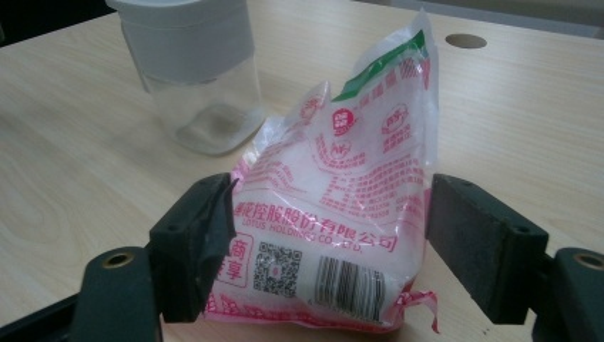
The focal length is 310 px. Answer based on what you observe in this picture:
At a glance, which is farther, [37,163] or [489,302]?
[37,163]

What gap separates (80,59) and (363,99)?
410 millimetres

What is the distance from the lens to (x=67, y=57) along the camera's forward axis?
408 mm

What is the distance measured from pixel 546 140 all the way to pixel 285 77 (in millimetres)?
245

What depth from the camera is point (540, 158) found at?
233 millimetres

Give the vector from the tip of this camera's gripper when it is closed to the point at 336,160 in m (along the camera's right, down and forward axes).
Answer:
(0.009, -0.012, 0.047)

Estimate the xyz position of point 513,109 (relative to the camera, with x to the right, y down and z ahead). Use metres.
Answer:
(0.193, -0.056, 0.279)

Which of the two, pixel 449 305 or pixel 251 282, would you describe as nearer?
pixel 251 282

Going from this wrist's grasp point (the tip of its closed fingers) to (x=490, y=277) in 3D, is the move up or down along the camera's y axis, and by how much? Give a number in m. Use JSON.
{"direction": "down", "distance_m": 0.018}

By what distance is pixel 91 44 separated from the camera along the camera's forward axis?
0.44 metres

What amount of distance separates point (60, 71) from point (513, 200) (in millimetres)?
491

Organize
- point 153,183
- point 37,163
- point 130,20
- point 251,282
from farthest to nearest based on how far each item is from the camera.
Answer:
point 37,163 > point 153,183 > point 130,20 > point 251,282

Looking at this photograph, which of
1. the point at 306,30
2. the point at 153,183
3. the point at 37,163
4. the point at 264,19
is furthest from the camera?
the point at 264,19

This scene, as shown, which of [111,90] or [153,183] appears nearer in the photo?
[153,183]

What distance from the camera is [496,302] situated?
0.233 feet

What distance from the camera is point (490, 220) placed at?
0.07m

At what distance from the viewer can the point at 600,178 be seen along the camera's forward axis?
21.6cm

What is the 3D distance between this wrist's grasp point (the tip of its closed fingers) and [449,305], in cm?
10.5

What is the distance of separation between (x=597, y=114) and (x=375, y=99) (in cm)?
24.1

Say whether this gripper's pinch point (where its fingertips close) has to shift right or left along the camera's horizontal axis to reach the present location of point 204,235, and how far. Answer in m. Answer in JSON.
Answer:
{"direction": "left", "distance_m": 0.032}

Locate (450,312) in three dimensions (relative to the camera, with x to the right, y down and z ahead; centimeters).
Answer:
(7.7, 7.3, 15.8)

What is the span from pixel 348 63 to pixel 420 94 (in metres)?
0.24

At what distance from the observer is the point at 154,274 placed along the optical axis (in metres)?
0.07

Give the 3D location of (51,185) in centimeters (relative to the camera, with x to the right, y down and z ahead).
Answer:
(-19.2, 1.2, 23.6)

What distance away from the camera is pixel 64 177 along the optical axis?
24.2 centimetres

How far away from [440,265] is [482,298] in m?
0.11

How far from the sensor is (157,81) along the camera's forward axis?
0.21 m
